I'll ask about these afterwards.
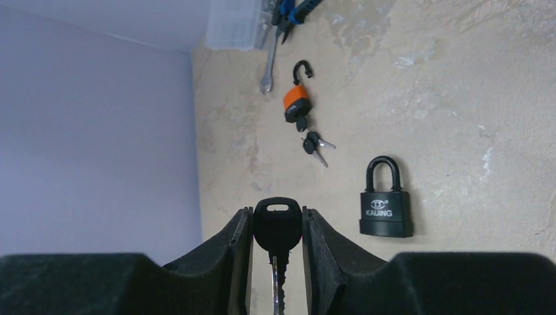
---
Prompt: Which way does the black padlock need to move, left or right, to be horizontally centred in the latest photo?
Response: left

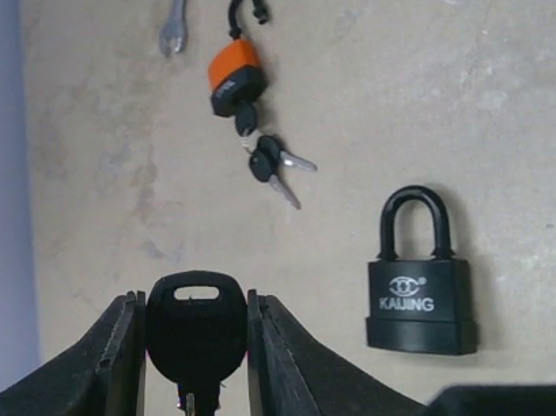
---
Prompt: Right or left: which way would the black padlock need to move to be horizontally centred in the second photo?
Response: left

